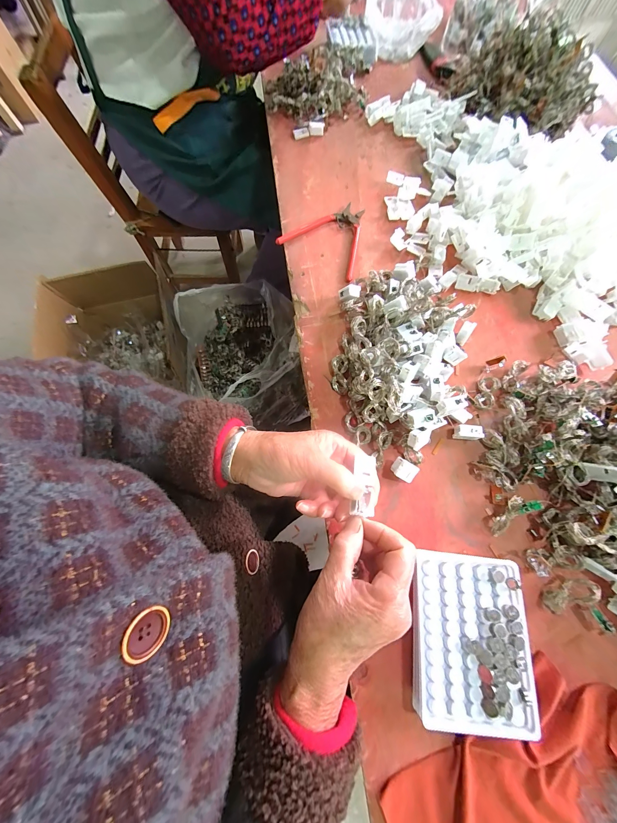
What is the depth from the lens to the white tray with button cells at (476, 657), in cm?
25.6
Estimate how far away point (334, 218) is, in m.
0.42
